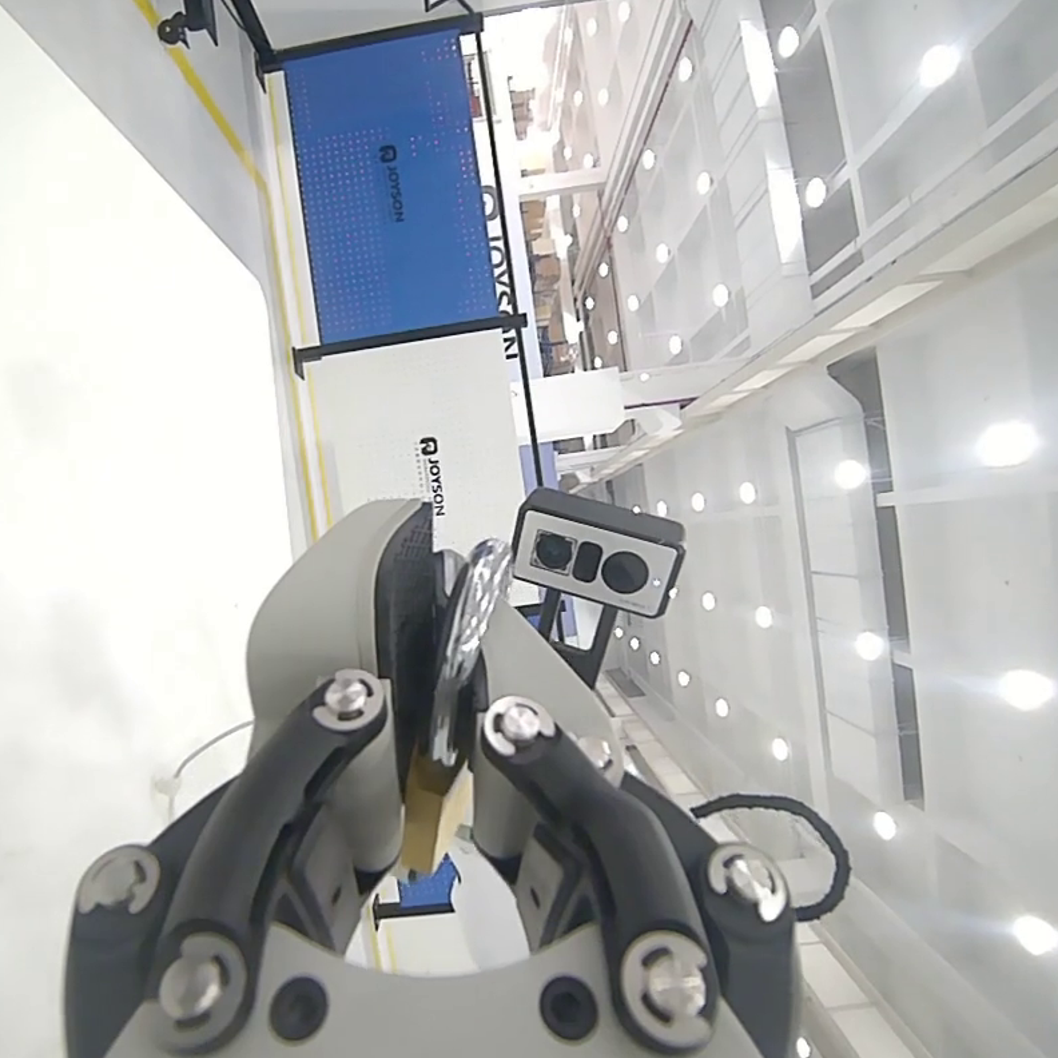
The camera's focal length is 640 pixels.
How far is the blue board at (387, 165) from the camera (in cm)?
287.8
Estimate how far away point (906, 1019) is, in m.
6.23
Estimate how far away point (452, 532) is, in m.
3.08
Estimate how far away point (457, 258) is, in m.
2.91
